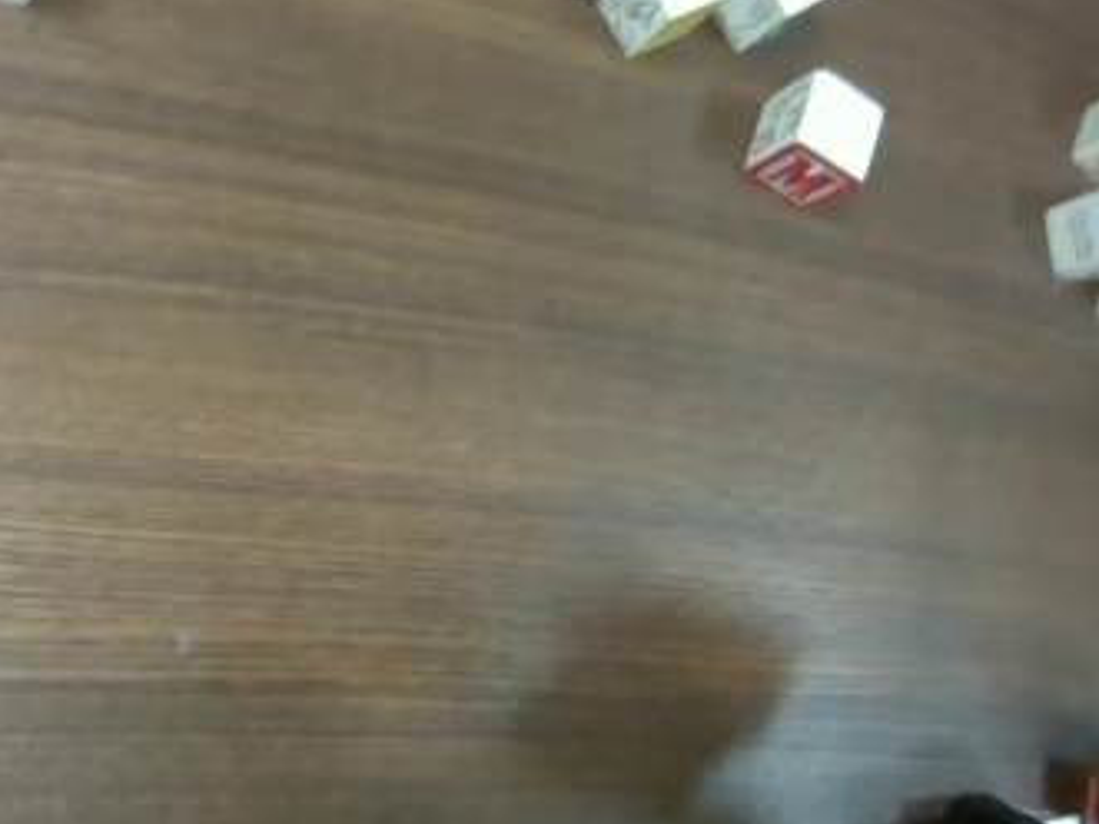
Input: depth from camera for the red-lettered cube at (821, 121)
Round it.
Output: About 36 cm
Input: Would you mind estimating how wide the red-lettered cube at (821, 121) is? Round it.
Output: About 4 cm
